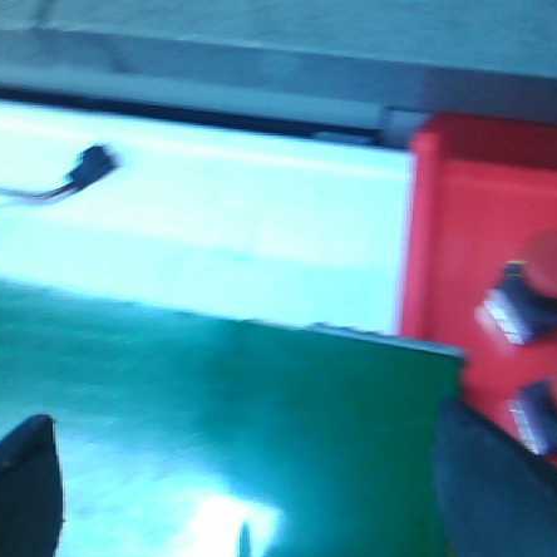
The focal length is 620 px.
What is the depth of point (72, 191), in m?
0.459
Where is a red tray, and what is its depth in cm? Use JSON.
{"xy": [498, 181], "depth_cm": 42.6}
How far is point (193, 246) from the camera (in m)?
0.431
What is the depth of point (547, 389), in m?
0.324
